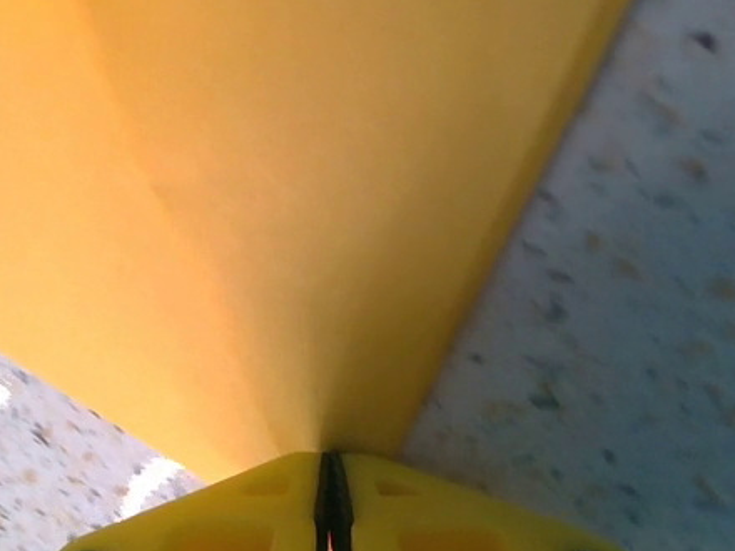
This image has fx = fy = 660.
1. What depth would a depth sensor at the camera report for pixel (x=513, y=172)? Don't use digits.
Seven centimetres
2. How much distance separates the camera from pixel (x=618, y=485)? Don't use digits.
Eight centimetres
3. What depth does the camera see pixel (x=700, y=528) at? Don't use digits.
Eight centimetres
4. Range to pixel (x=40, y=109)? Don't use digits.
Nine centimetres
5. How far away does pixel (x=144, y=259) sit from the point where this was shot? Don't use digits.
Nine centimetres
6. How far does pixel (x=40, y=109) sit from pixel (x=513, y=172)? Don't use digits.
Six centimetres
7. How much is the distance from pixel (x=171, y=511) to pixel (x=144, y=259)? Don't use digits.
Four centimetres
